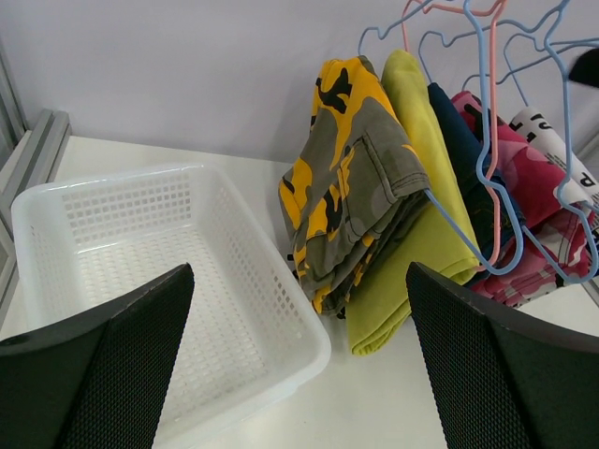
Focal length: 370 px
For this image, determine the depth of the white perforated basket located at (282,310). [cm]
about 45.0cm
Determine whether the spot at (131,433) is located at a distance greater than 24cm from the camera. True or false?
false
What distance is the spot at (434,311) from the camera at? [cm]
about 11.8cm
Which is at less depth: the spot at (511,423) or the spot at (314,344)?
the spot at (511,423)
